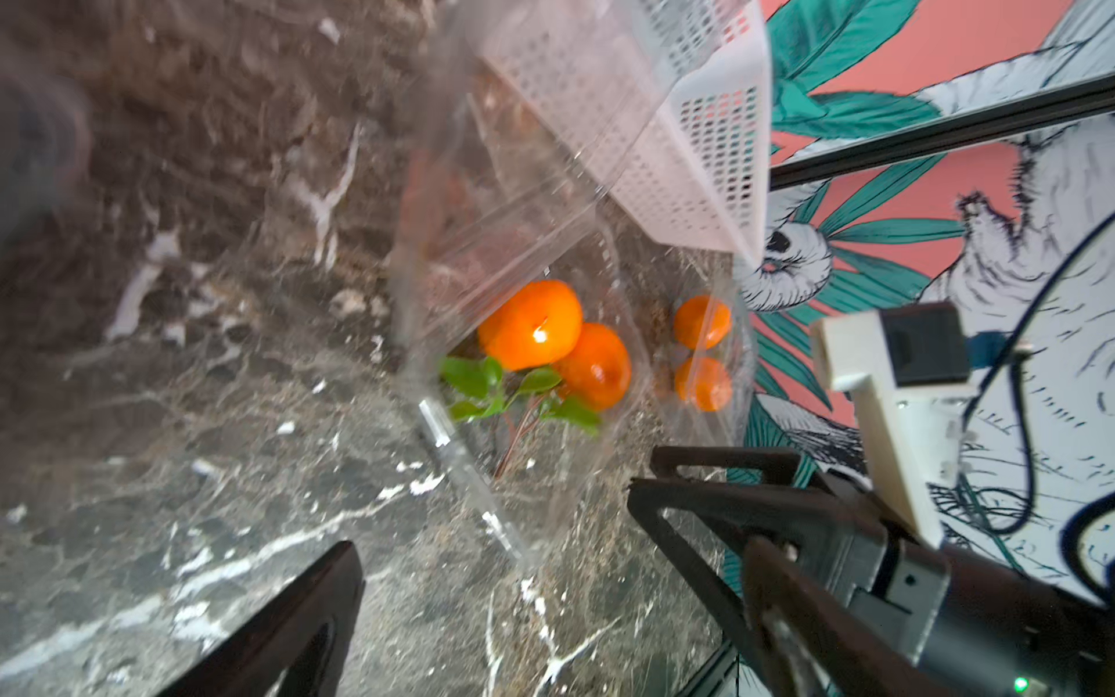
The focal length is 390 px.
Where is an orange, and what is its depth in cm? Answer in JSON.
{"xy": [528, 335], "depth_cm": 21.5}
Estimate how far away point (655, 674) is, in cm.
42.1
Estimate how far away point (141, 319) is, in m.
0.136
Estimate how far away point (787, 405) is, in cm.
65.1
